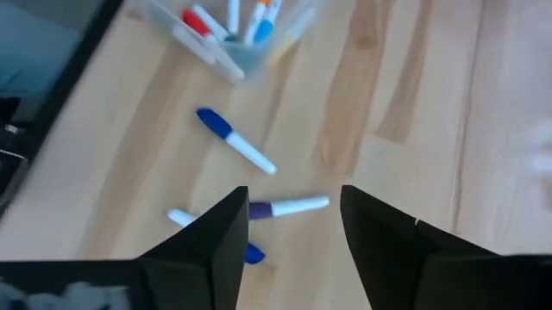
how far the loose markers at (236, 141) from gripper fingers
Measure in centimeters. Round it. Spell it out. fifteen centimetres
